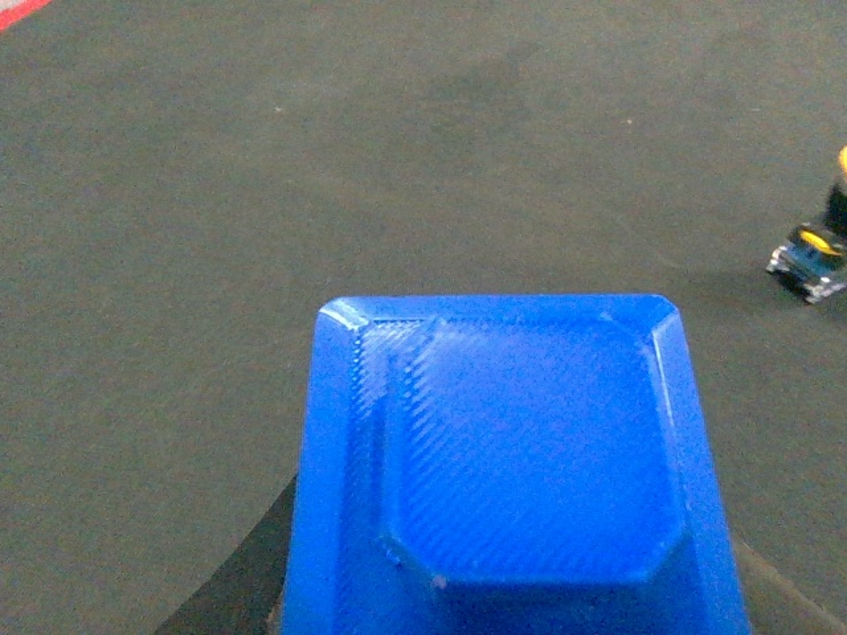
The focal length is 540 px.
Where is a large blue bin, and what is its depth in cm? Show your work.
Pixel: (507, 475)
Edge pixels: (301, 465), (711, 465)
Apparent span = 711 - 301 = 410 px
Real span ~ 4.8 cm
Depth = focal length * real span / apparent span = 540 * 4.8 / 410 = 6.3 cm
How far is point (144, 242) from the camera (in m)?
0.36
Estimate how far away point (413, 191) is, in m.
0.38
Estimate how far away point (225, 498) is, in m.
0.24
